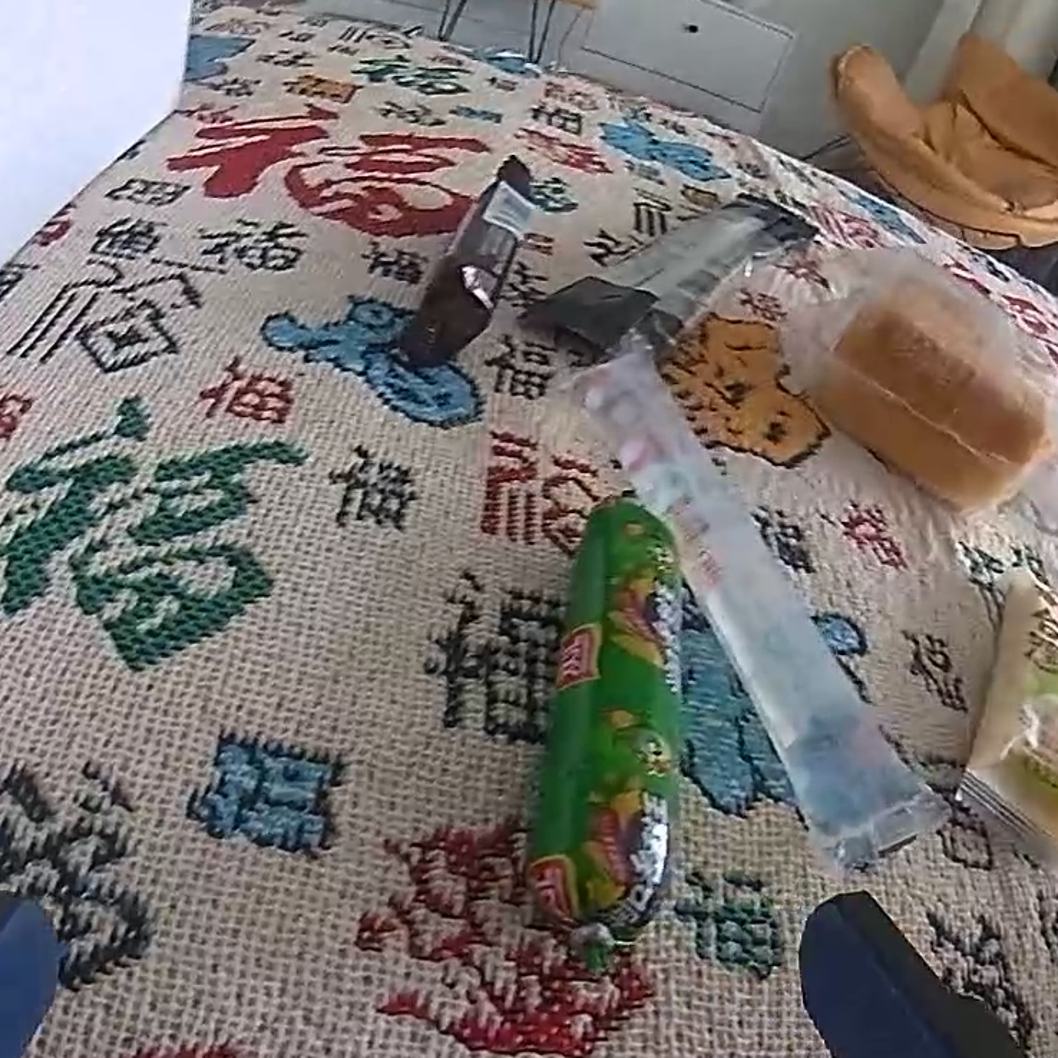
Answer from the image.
Question: With an aperture of 0.01 metres, is the gripper wide enough for the green tube-shaped snack pack? Reply YES or NO.
Answer: NO

Question: would the green tube-shaped snack pack travel farther from the camera or closer to it on its way to the bagged golden bread loaf?
Answer: farther

Question: Going by the photo, to move the bagged golden bread loaf to where the green tube-shaped snack pack is, would you go right or left?
Answer: left

Question: Which way across the photo must the green tube-shaped snack pack be dragged so that it reaches the pale yellow wrapped cake bar? Answer right or left.
Answer: right

Question: With the pale yellow wrapped cake bar as the reference, is the bagged golden bread loaf down or up on screen?
Answer: up

Question: On screen, is the green tube-shaped snack pack positioned down or up compared with the bagged golden bread loaf?
Answer: down

